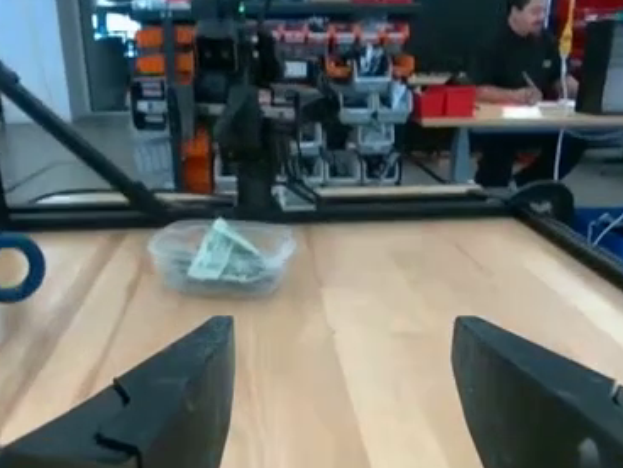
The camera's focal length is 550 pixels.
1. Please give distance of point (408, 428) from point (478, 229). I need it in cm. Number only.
43.4
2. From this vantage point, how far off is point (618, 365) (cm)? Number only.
43.4
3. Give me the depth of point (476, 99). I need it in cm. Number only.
243.4
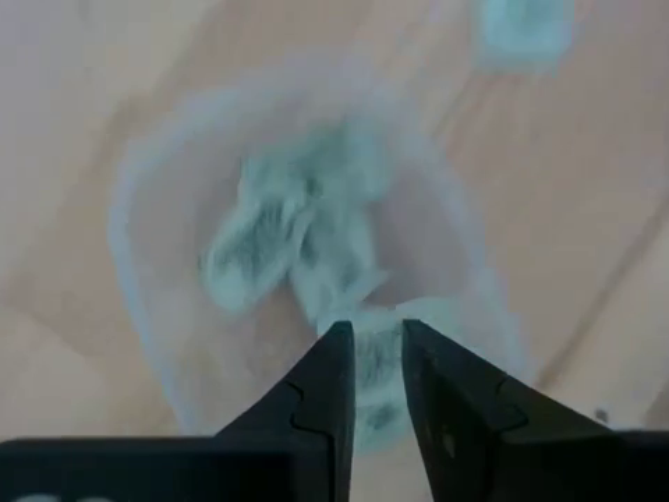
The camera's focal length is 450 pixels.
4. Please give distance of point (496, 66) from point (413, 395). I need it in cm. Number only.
13.5
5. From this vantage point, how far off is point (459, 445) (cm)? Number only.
7.1
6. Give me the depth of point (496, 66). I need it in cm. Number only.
17.3
